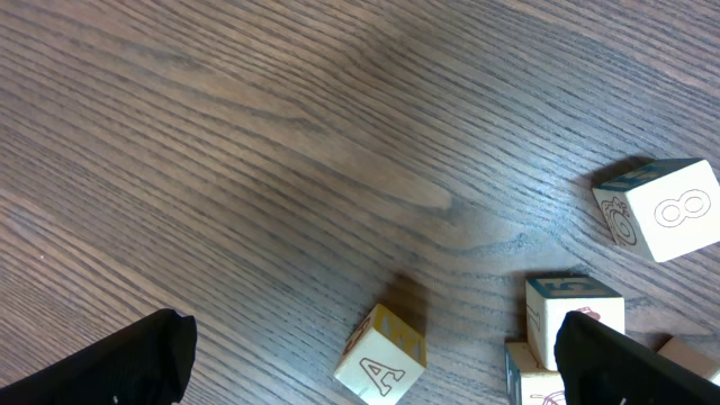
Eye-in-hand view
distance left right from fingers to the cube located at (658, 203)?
Probably 11.3 centimeters right.

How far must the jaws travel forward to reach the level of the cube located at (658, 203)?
Approx. 5.3 centimeters.

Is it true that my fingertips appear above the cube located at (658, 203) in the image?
No.

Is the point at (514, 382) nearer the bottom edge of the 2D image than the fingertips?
Yes.

